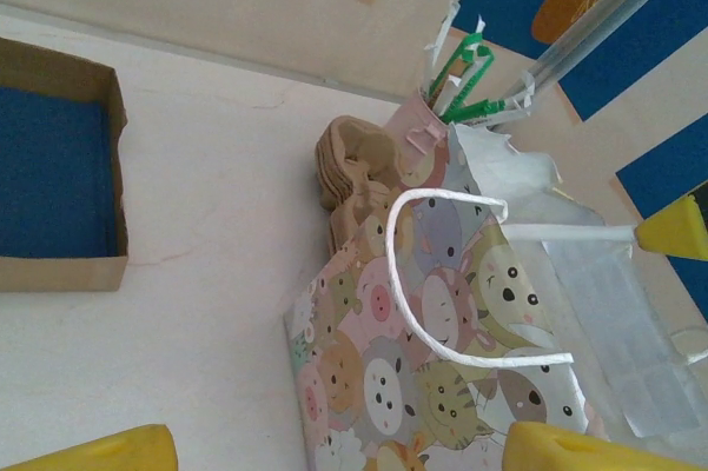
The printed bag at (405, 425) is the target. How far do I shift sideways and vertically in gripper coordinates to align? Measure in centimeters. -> The gripper should go 4.4 cm right and 14.0 cm down.
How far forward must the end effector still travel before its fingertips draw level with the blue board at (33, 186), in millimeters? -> It's 317 mm.
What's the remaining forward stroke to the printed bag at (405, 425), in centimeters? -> It's 15.3 cm.
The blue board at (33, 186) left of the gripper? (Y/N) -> Y
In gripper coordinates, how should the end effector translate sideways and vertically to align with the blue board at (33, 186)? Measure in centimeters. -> To line the gripper up with the blue board at (33, 186) in its own frame, it should move 26.0 cm left and 3.0 cm down.
